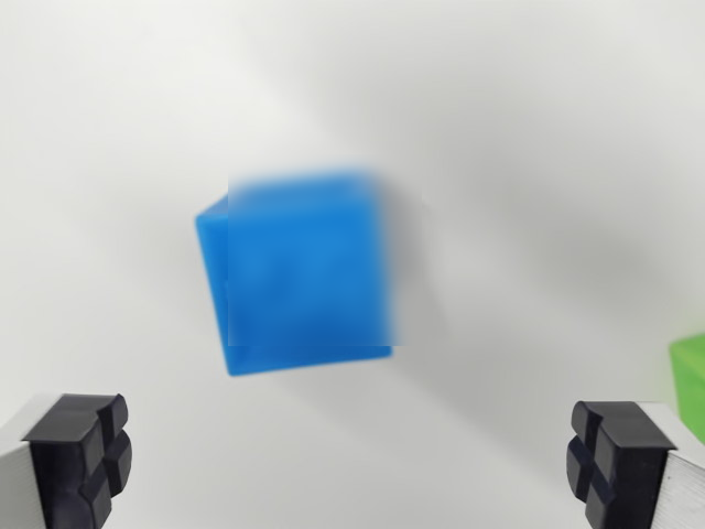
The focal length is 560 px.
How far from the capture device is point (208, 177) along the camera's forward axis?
0.702ft

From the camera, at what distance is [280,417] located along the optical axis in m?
0.242

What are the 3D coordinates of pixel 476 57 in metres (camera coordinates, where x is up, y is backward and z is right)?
(0.075, -0.202, 0.042)

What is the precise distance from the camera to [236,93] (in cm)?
20.5

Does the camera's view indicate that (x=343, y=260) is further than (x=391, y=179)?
No

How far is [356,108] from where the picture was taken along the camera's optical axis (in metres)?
0.207

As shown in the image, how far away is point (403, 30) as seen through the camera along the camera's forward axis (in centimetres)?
19.9

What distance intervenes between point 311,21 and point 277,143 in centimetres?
4.4

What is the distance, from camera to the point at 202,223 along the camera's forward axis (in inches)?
6.57

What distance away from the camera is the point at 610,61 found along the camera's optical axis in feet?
0.662

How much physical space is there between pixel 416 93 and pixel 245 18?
66 mm

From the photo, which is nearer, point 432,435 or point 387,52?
point 387,52

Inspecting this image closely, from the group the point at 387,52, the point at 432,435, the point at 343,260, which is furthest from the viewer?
the point at 432,435

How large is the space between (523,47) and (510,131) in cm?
2.9

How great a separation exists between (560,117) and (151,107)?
0.151 metres

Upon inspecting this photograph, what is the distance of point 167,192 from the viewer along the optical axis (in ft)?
0.707

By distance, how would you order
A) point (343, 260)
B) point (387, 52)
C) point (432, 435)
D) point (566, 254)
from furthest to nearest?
1. point (432, 435)
2. point (566, 254)
3. point (387, 52)
4. point (343, 260)

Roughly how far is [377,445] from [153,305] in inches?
4.43

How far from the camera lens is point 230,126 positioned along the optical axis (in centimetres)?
20.9

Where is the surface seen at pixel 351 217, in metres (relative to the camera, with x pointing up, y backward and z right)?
(0.015, -0.167, -0.003)

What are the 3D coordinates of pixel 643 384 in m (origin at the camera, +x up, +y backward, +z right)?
(-0.050, -0.237, 0.119)

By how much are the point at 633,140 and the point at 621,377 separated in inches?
3.85

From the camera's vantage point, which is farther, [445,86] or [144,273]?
[144,273]
